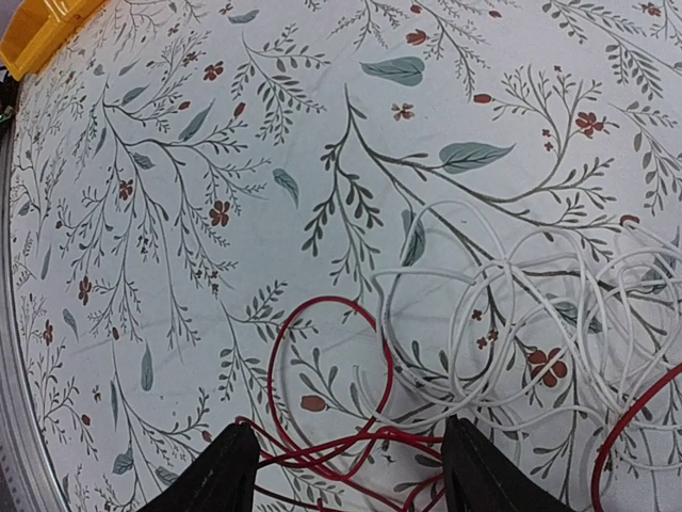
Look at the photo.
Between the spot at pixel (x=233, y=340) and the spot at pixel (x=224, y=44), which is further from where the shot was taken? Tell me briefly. The spot at pixel (x=224, y=44), it's more distant.
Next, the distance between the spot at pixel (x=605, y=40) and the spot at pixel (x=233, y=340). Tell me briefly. Best guess: 9.6 inches.
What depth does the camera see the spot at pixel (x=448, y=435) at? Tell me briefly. Roughly 3.7 inches.
